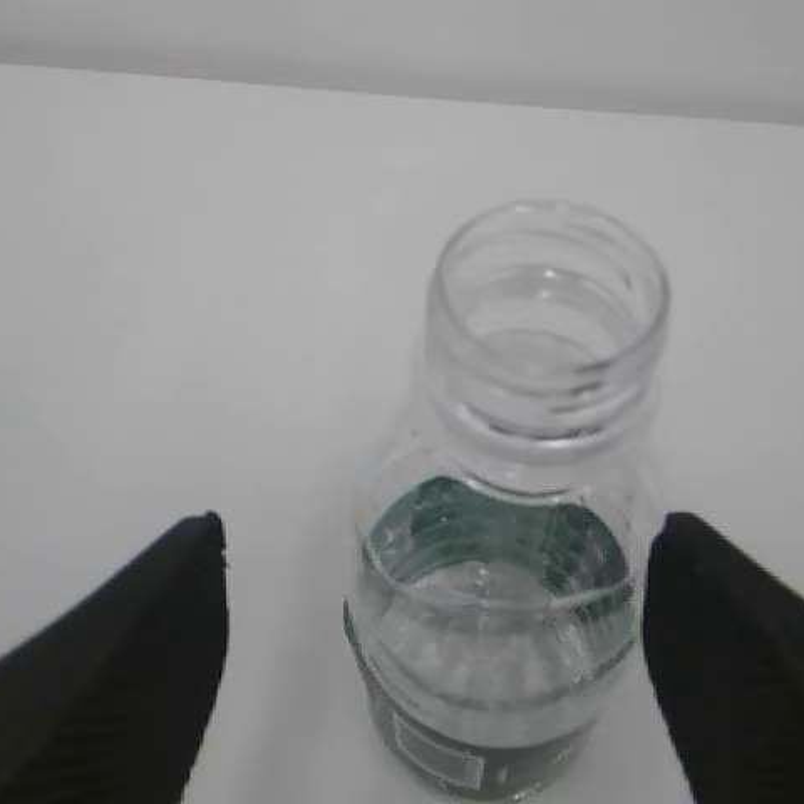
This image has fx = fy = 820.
gripper translation to the bottle @ column 466, row 695: Right by 0.3 in / down by 1.9 in / forward by 0.7 in.
